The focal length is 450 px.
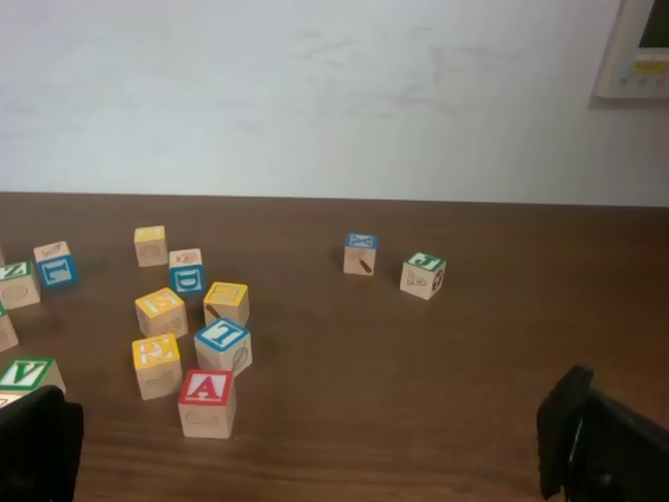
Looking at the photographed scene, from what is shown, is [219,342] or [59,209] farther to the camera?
[59,209]

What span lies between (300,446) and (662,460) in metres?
0.244

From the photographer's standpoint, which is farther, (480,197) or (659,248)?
(480,197)

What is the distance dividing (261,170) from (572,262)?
15.28 inches

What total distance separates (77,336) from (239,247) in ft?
0.640

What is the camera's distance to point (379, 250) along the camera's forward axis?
0.512 meters

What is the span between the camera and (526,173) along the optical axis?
62.7cm

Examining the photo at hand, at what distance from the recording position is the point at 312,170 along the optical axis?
0.615 meters

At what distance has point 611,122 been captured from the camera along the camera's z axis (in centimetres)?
59.6

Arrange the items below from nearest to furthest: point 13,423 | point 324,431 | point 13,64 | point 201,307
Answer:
point 13,423
point 324,431
point 201,307
point 13,64

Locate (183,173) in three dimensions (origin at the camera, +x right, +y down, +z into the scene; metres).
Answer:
(-0.210, -0.107, 0.609)

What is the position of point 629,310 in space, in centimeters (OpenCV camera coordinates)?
(26.7, 5.4, 43.9)

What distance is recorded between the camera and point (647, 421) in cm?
8.0

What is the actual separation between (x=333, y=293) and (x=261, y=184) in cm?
25.0

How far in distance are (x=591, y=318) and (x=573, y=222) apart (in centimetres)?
21.6

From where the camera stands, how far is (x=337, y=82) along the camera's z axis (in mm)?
558

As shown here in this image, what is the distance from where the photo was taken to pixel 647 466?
75mm

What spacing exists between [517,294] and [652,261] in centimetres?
18.4

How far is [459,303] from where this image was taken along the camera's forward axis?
0.434 m

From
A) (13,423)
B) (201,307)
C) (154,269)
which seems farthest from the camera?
(154,269)

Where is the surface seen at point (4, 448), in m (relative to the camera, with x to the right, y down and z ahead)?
(-0.054, 0.032, 0.068)

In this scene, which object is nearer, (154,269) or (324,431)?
(324,431)

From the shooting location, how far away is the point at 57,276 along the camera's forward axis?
41.4 centimetres
